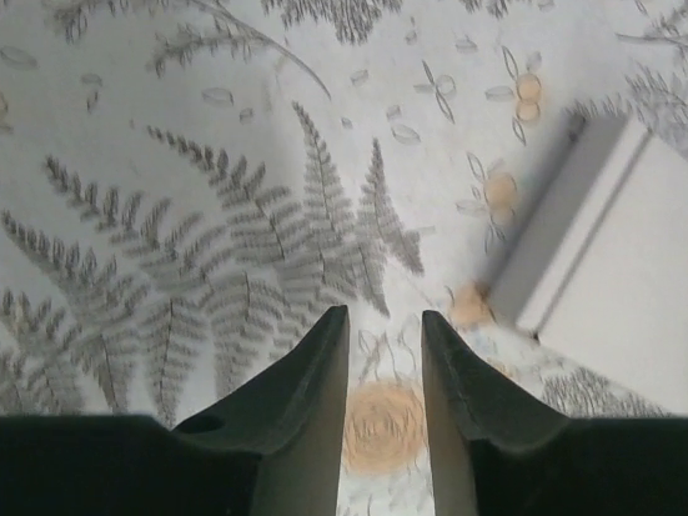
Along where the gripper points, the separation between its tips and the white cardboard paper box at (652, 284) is 3 centimeters.
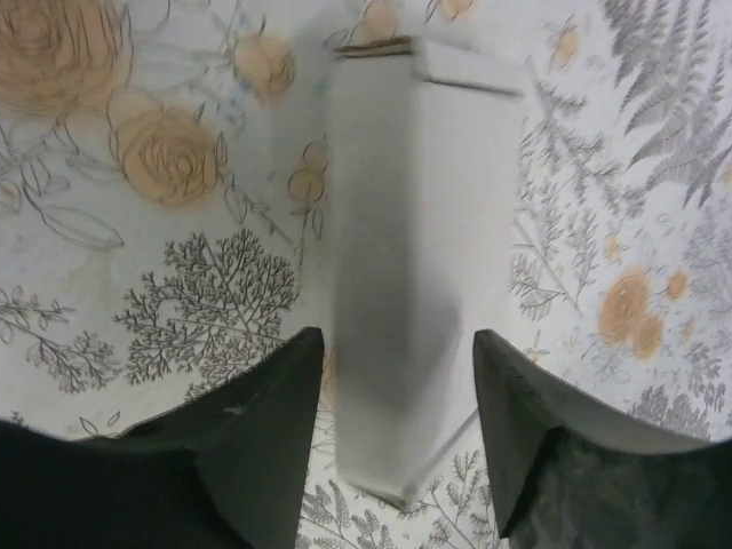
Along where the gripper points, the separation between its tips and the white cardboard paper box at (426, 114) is 3 centimeters.
